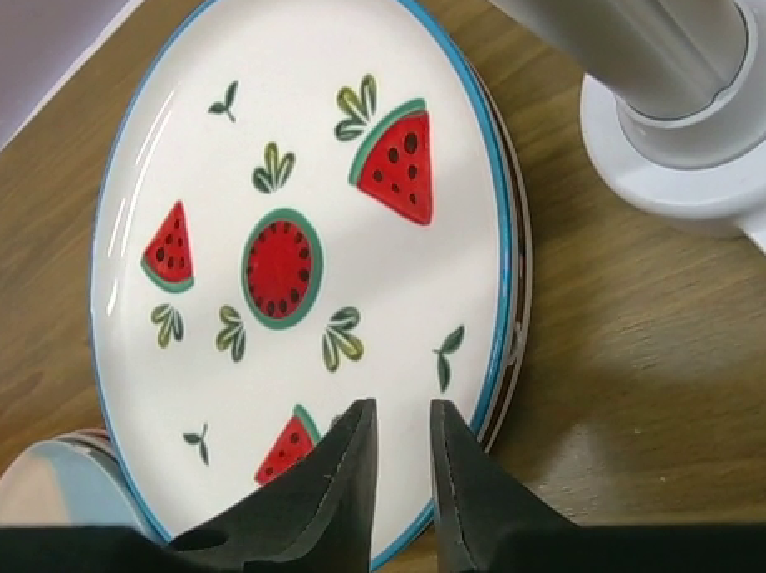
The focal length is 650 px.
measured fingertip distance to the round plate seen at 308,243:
3.6 in
